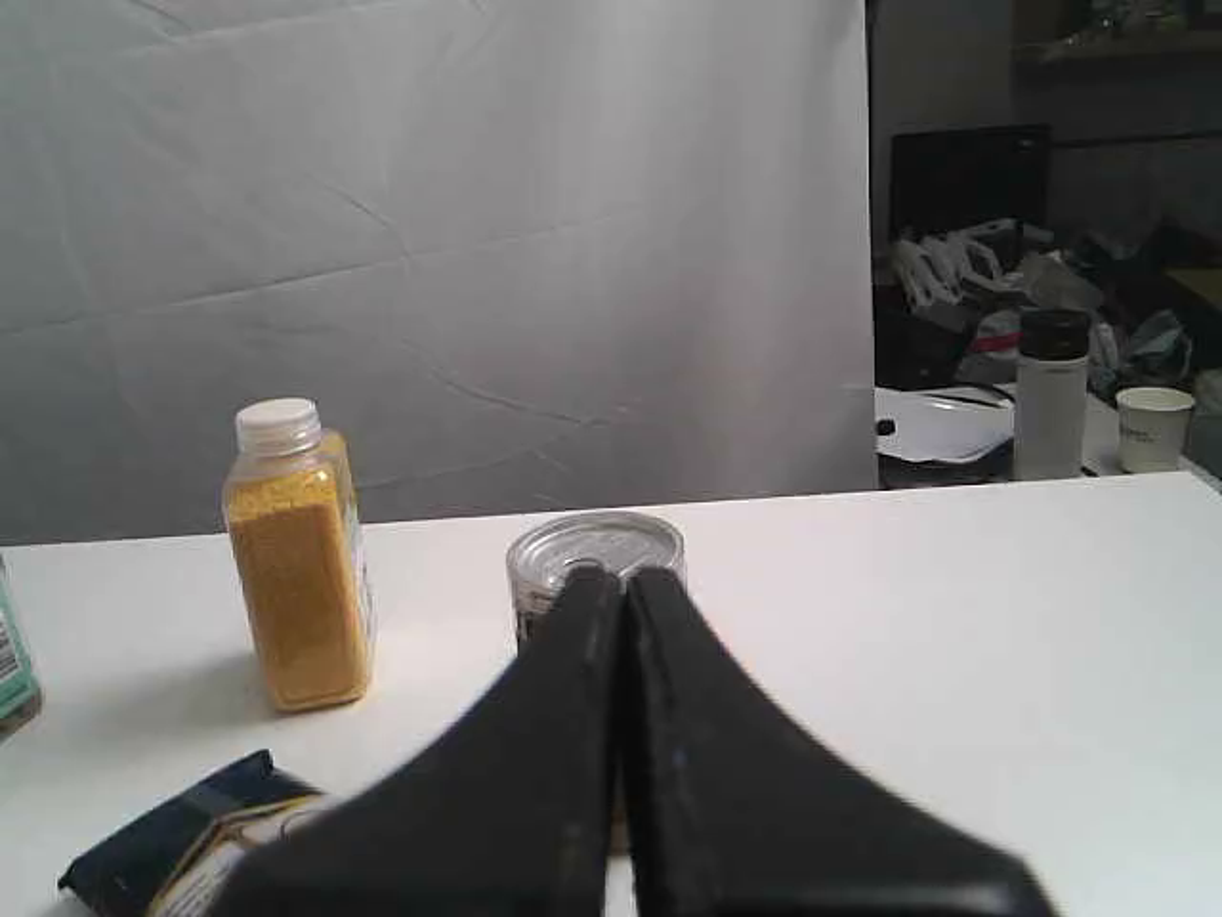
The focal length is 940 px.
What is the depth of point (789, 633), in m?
0.549
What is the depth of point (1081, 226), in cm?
328.0
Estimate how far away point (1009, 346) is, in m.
2.796
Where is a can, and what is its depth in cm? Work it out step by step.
Pixel: (575, 545)
Edges: (509, 591), (670, 524)
Span in pixels = √((670 - 509)² + (591 - 524)²) = 174 px
True span ≈ 7.5 cm
Distance from the camera = focal length · true span / span in pixels = 940 · 7.5 / 174 = 40.5 cm
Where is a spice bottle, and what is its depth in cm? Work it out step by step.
Pixel: (298, 562)
Edges: (268, 399), (330, 706)
Span in pixels = √((330 - 268)² + (706 - 399)²) = 313 px
True span ≈ 16.9 cm
Distance from the camera = focal length · true span / span in pixels = 940 · 16.9 / 313 = 50.8 cm
